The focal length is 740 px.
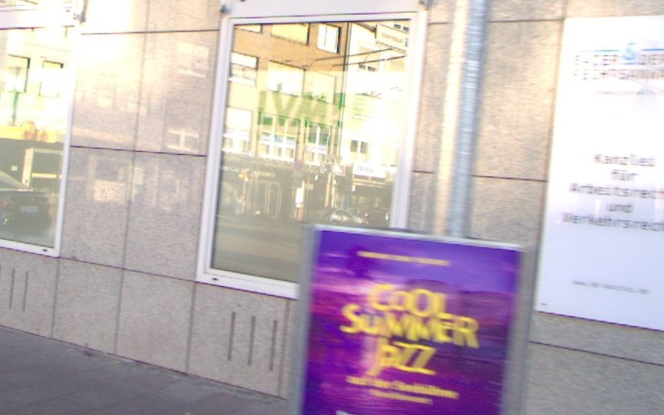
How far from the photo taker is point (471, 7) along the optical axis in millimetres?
2436

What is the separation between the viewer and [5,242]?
19.7ft

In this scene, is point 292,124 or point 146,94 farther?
point 146,94

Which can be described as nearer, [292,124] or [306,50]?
[292,124]

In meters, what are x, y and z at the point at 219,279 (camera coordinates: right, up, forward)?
(-0.80, -0.48, 5.14)

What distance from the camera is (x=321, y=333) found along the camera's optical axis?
4843 mm

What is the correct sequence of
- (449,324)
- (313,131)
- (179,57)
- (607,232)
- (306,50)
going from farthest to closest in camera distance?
(306,50)
(179,57)
(313,131)
(607,232)
(449,324)

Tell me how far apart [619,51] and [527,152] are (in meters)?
0.67

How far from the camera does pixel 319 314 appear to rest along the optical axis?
486 centimetres

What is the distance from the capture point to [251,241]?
5.29m

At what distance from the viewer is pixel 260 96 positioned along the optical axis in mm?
5301

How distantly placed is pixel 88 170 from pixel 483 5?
13.1ft

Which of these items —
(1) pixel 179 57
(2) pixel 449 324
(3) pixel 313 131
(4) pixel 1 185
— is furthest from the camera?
(4) pixel 1 185

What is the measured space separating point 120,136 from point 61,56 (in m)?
6.83

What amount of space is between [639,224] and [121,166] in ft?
11.4

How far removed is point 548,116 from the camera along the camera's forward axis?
4.35 m

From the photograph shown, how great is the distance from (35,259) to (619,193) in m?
4.25

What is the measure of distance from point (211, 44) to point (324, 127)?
107cm

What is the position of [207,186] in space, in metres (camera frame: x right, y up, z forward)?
(-0.89, 0.14, 5.20)

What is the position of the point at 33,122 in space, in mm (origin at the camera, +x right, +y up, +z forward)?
(-2480, 682, 5905)

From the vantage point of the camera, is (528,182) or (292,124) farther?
(292,124)

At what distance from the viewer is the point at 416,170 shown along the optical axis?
4643mm

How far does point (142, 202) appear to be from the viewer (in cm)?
542
